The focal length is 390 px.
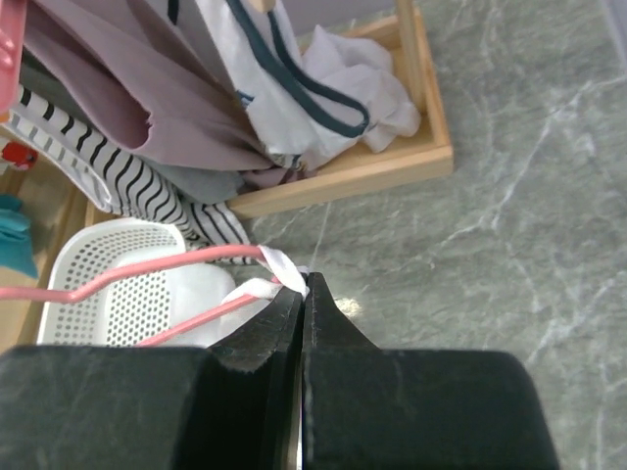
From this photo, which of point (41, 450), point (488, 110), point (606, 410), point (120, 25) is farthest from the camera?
point (488, 110)

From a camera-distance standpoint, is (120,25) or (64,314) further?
(64,314)

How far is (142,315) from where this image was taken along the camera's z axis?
0.592m

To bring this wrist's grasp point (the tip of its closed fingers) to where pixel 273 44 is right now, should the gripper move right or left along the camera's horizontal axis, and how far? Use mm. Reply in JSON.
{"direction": "left", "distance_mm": 29}

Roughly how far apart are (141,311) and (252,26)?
48.2 centimetres

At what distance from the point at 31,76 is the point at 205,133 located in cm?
14.6

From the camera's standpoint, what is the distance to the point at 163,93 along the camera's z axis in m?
0.332

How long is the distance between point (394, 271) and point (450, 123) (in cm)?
21.7

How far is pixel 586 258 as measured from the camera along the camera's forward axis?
1.399ft

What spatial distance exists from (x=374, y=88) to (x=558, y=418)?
0.435 meters

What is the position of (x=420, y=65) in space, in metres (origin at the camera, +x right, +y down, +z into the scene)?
(0.118, -0.197, 0.450)

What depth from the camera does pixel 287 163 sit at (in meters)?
0.470

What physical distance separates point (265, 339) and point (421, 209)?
0.447 metres

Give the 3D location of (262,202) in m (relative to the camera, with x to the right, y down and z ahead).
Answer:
(-0.081, -0.042, 0.535)

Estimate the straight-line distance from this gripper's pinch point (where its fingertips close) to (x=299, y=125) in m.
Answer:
0.253

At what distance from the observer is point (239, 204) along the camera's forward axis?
1.766 ft

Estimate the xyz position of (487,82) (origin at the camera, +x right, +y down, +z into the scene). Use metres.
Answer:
(0.228, -0.206, 0.524)

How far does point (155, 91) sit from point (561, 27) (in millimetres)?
524

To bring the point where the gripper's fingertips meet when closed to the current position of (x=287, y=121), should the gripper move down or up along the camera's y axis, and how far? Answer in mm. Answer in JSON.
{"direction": "up", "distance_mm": 124}

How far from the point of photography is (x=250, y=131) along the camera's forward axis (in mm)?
468

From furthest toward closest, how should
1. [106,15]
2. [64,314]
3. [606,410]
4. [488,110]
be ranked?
[64,314] → [488,110] → [606,410] → [106,15]

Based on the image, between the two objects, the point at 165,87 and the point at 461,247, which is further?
the point at 461,247

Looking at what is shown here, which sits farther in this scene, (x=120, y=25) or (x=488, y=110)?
(x=488, y=110)

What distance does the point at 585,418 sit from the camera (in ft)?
1.269

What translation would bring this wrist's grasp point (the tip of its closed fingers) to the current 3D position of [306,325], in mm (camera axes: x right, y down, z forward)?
(2, 4, -56)

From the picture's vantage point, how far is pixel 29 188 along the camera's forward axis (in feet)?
2.448

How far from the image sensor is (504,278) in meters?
0.448
